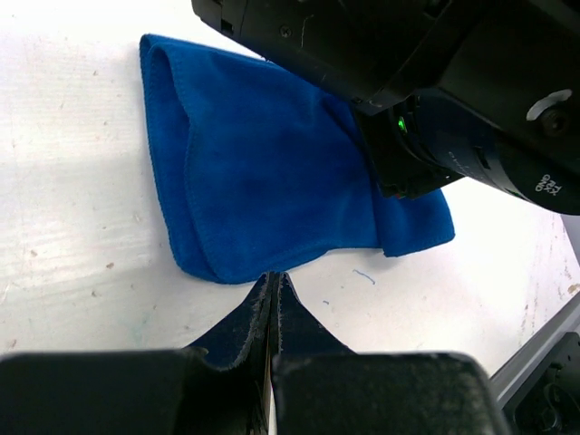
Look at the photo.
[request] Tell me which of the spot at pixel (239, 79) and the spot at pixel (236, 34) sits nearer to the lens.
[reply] I'd say the spot at pixel (236, 34).
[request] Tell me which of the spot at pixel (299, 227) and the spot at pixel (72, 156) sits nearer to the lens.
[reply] I'd say the spot at pixel (72, 156).
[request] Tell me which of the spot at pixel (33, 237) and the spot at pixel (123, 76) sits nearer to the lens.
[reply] I'd say the spot at pixel (33, 237).
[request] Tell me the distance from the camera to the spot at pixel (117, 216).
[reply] Close to 7.4 inches.
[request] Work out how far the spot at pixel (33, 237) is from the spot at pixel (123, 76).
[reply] About 4.2 inches apart.
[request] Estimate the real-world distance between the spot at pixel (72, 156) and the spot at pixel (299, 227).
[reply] Somewhere around 5.4 inches.
